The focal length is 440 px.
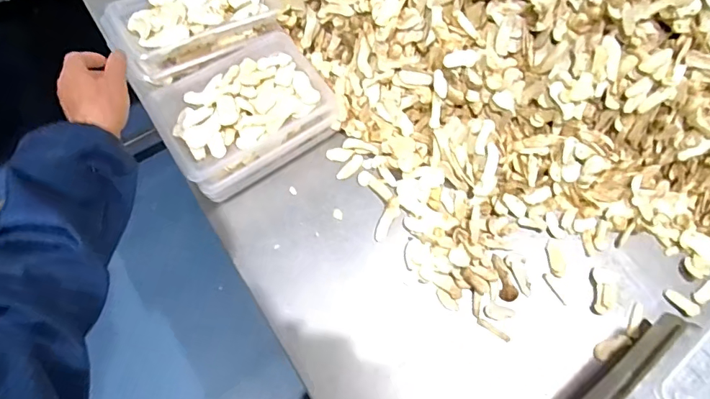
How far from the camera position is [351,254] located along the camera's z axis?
1.977ft

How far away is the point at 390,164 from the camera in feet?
2.098

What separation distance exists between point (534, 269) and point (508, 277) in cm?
4.1

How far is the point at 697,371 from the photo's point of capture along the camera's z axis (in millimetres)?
438

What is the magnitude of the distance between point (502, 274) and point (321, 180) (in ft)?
0.929

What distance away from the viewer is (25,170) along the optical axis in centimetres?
34.8

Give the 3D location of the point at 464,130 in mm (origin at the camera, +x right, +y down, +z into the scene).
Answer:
(158, -99, 639)

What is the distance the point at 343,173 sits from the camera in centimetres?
64.6

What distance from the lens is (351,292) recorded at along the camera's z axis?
584 millimetres

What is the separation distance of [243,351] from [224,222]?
740mm

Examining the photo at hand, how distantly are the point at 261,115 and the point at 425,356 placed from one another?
371 millimetres

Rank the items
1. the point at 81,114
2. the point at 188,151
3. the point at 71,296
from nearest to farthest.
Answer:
1. the point at 71,296
2. the point at 81,114
3. the point at 188,151

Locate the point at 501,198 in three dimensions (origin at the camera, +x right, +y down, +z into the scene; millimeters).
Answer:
(206, -2, 621)

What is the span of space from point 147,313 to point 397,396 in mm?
968

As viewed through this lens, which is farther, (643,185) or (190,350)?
(190,350)

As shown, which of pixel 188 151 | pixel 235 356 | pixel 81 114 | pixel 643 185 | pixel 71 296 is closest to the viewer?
pixel 71 296

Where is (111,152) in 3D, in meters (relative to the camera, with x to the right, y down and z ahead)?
(-0.220, -0.043, 0.403)

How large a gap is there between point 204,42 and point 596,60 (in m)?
0.498

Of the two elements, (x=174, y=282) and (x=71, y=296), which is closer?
(x=71, y=296)

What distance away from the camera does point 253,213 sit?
0.623 m

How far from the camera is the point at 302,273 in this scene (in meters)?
0.594

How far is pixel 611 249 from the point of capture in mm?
610

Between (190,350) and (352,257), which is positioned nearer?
(352,257)
